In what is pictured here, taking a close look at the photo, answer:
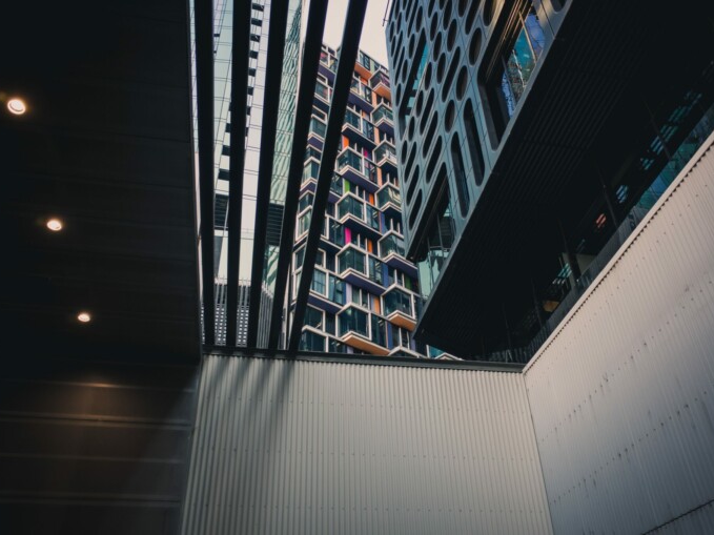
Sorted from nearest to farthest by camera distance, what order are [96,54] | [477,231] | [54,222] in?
[96,54] → [54,222] → [477,231]

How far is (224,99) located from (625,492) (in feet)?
28.3

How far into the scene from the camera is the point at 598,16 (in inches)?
429

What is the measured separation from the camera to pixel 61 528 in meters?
9.43

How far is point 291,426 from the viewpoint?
37.0ft

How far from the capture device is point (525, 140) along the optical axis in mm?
12888

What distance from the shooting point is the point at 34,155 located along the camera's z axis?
7.14 m

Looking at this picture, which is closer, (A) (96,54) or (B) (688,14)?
(A) (96,54)

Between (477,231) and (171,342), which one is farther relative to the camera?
(477,231)

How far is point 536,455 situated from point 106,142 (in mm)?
9938

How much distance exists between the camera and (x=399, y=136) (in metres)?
26.8

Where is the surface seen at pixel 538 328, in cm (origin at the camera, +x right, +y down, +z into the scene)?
(521, 175, 1590)

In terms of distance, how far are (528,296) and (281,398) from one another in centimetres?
833

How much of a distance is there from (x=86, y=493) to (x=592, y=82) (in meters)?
12.7

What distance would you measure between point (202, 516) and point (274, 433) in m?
1.95

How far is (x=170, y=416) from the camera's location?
10.8 meters

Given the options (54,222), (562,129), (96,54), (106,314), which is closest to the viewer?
(96,54)

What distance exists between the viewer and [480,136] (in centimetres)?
1540

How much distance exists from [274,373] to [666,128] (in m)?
9.49

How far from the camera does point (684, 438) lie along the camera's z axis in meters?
7.60

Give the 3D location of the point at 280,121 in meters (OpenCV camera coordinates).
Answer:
(-1.29, -2.47, 9.50)

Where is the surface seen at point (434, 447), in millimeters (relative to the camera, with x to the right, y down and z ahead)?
(1590, 3669, 11385)

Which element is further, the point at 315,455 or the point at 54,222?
the point at 315,455
